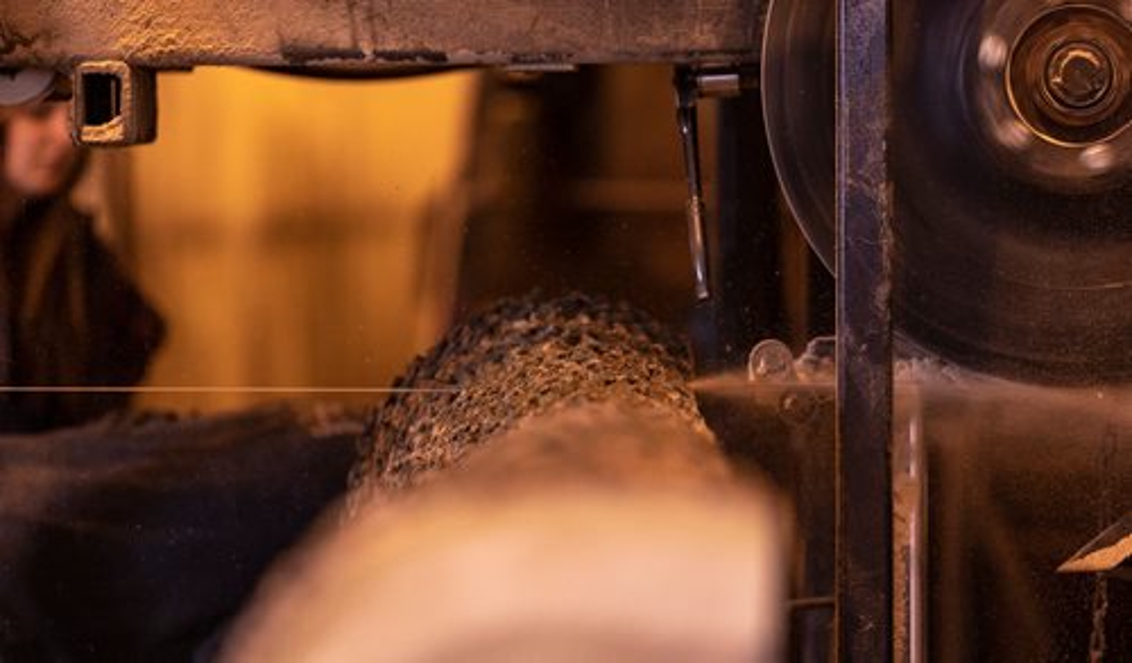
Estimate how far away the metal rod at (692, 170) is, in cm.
263.6
